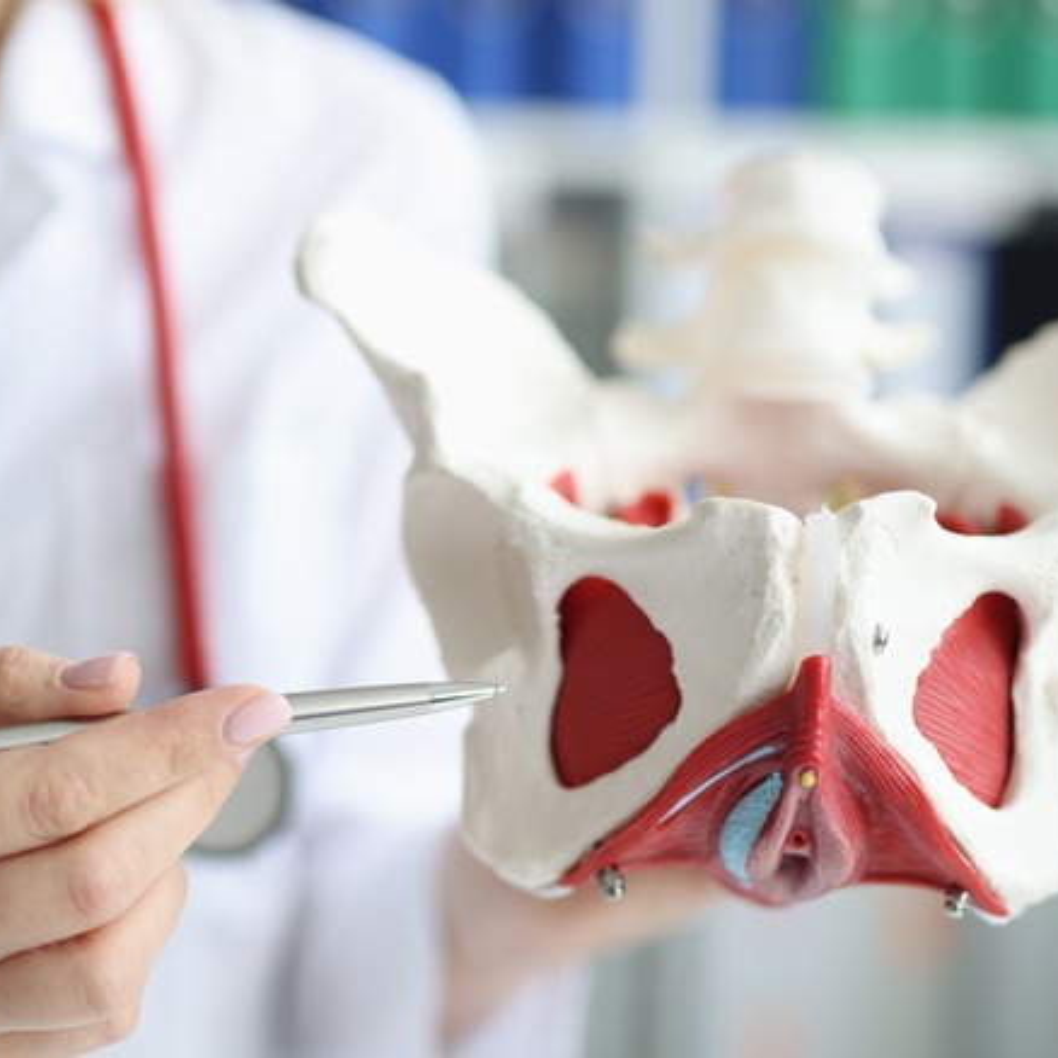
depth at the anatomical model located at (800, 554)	60 cm.
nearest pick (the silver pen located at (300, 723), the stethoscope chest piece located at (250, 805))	The silver pen.
